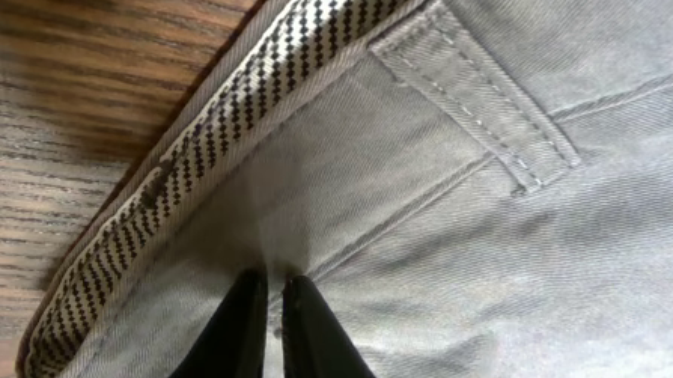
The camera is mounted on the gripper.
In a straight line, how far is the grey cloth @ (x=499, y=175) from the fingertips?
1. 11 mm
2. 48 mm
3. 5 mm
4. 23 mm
2
